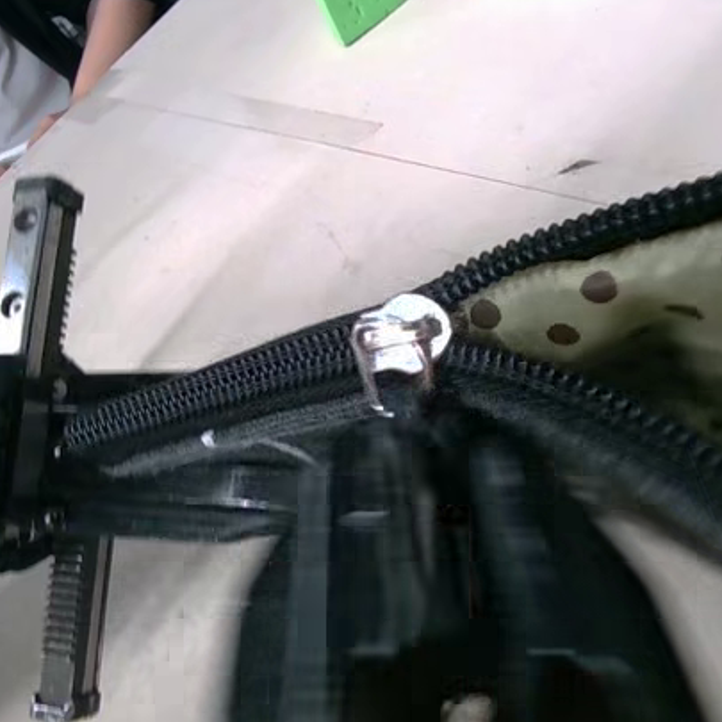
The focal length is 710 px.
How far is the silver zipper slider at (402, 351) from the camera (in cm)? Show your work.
Real size ≈ 1.2 cm
Edges: (361, 373), (450, 326)
Size in pixels = √((450 − 361)² + (373 − 326)²) = 101 px
Distance = focal length × real size / size in pixels = 710 × 1.2 / 101 = 8.4 cm
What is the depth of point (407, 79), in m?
0.354
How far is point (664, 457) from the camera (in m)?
0.073
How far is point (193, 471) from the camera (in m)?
0.114
